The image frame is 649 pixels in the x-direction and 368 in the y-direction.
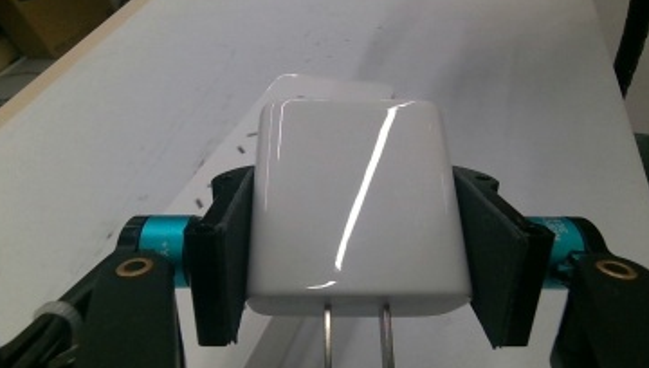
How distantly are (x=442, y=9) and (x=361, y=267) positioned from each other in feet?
1.193

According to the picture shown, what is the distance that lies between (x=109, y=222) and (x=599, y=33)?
0.384m

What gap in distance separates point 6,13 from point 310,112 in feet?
11.974

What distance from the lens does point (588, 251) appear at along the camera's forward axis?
81mm

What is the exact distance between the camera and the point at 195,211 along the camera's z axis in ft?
0.661

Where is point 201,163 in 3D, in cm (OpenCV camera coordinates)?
(-9.0, -1.5, 28.1)

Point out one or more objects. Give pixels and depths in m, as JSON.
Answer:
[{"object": "white plug adapter", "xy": [352, 213], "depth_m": 0.093}]

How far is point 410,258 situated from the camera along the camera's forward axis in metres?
0.088

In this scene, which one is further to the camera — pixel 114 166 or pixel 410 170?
pixel 114 166

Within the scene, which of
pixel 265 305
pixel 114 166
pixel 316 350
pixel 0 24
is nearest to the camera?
pixel 265 305

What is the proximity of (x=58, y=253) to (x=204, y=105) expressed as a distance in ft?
0.539

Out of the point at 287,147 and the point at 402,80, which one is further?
the point at 402,80

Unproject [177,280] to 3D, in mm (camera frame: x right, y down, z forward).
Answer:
(-31, 20, 81)

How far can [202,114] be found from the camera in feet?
1.091

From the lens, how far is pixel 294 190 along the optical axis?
0.096 metres

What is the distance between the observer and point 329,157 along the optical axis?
100 mm

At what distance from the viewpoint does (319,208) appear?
93mm

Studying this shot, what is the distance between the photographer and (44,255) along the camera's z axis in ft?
0.794
